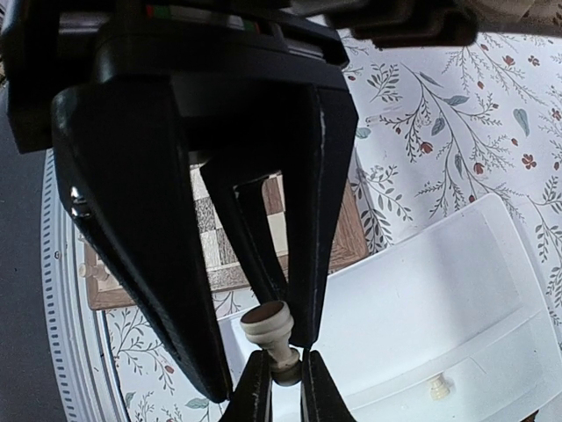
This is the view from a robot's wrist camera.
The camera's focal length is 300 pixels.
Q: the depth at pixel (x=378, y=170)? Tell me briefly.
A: About 9.9 inches from the camera.
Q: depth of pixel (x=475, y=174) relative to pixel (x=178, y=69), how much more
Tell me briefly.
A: That's about 7.1 inches.
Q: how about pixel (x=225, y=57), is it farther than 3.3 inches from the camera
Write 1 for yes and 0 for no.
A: 0
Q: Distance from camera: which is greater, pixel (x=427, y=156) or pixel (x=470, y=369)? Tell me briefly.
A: Probably pixel (x=427, y=156).
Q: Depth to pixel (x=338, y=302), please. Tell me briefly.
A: The camera is 9.2 inches from pixel (x=338, y=302).
